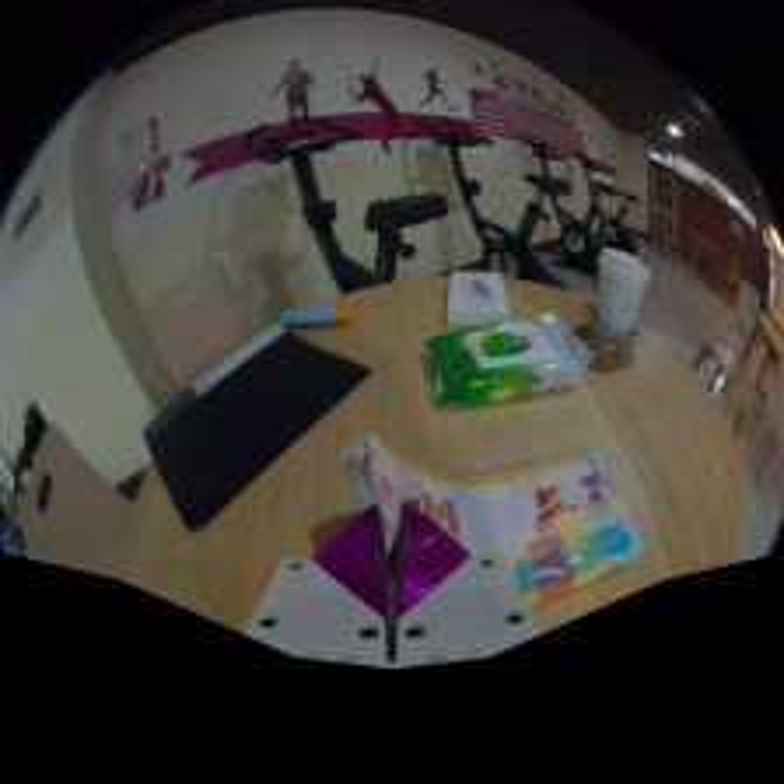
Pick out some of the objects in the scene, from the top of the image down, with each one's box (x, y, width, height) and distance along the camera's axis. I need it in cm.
- black exercise bike: [416, 116, 154, 171]; 175.4 cm
- black exercise bike: [245, 119, 203, 175]; 81.5 cm
- black exercise bike: [522, 136, 84, 144]; 234.9 cm
- black exercise bike: [574, 154, 66, 102]; 284.6 cm
- white paper cup: [595, 248, 56, 88]; 31.9 cm
- wooden chair: [144, 262, 108, 126]; 98.8 cm
- white box: [444, 273, 67, 53]; 50.7 cm
- green wet wipes pack: [424, 315, 168, 91]; 36.1 cm
- black clipboard: [144, 332, 227, 200]; 34.1 cm

